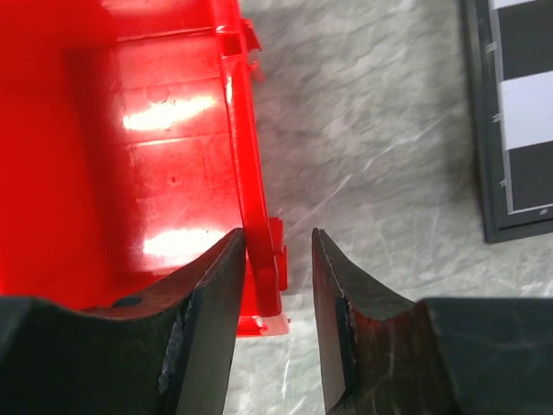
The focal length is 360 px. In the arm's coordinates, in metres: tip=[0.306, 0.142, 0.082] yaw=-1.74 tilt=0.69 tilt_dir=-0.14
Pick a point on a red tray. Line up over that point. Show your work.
Red tray: pixel (126, 162)
Spot straight below the gripper: (278, 237)
Gap right in the image ≈ -0.092 m
Gap up in the image ≈ 0.025 m
Image right, in the arm's axes = (cos(yaw), sin(yaw)) = (cos(-1.74), sin(-1.74)) = (-0.168, -0.986)
Image up, in the arm's axes = (-sin(yaw), cos(yaw)) = (0.986, -0.168)
Move = gap right * image right + gap up * image up = -0.092 * (-0.168, -0.986) + 0.025 * (0.986, -0.168) = (0.040, 0.087) m
Goal = tip + move = (0.306, 0.142) + (0.040, 0.087) = (0.346, 0.229) m
Length of the move = sqrt(0.040^2 + 0.087^2) = 0.096 m
Lined up already (within 0.02 m)? 0.096 >= 0.02, so no
